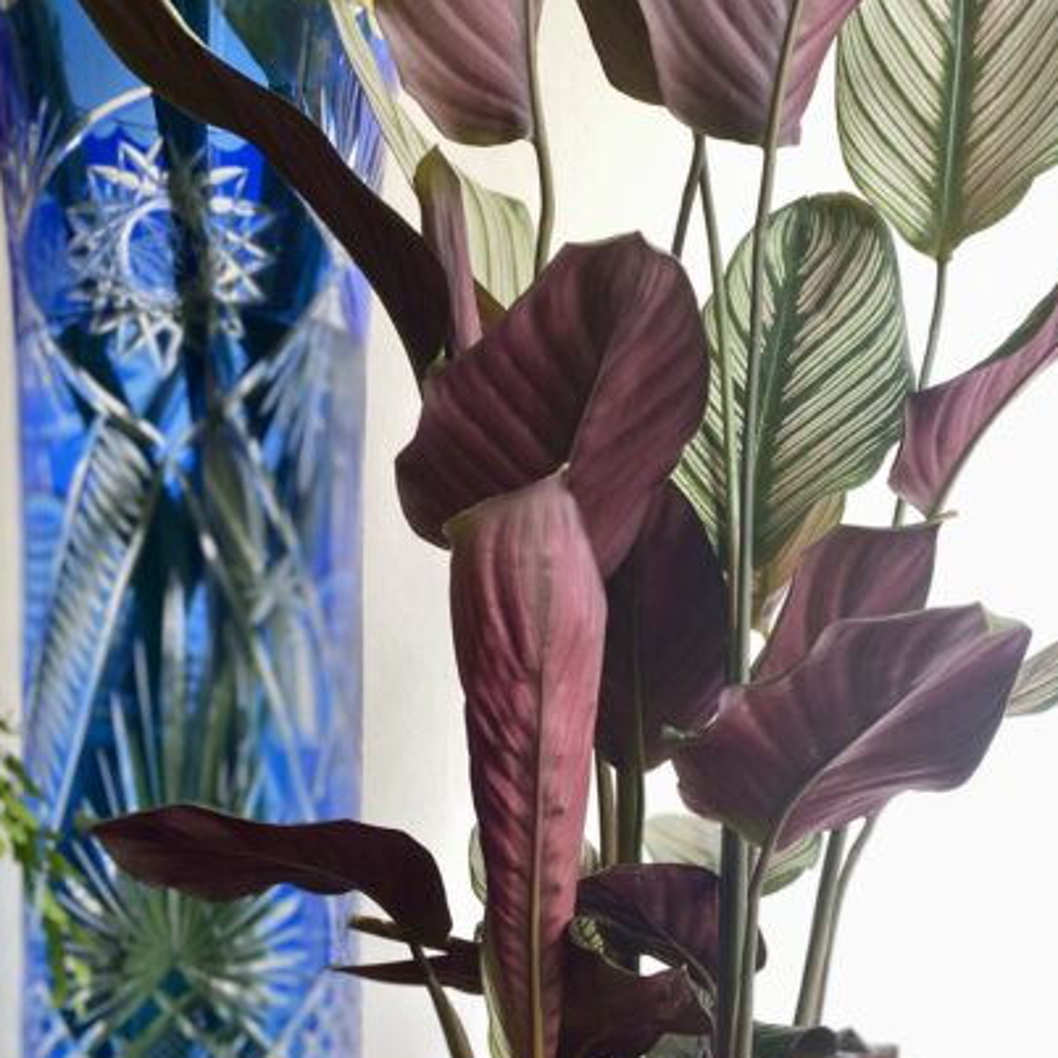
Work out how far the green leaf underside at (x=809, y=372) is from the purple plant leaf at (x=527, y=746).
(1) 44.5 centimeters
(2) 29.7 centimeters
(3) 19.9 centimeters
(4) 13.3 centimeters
4
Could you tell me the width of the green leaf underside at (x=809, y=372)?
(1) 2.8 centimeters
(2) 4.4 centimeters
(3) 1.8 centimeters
2
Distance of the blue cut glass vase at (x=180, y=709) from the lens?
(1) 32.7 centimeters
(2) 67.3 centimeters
2
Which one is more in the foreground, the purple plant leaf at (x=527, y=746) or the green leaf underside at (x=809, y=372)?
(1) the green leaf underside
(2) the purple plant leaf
2
